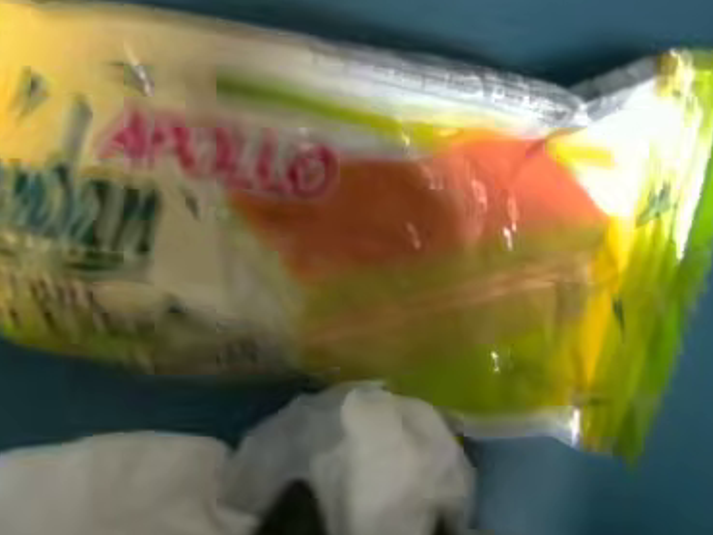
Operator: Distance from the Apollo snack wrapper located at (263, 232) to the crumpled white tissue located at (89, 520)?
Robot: Approximately 4.9 cm.
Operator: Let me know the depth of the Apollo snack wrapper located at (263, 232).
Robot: Approximately 8.8 cm.
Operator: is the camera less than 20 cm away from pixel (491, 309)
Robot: Yes.
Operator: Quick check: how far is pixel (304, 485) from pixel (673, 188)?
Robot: Approximately 6.3 cm.
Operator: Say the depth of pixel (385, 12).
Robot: Approximately 9.6 cm.
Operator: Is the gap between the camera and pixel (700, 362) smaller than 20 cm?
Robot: Yes.
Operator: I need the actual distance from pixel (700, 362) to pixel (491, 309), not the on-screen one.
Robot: Approximately 2.9 cm.
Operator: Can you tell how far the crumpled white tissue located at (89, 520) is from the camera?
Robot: Approximately 8.9 cm.
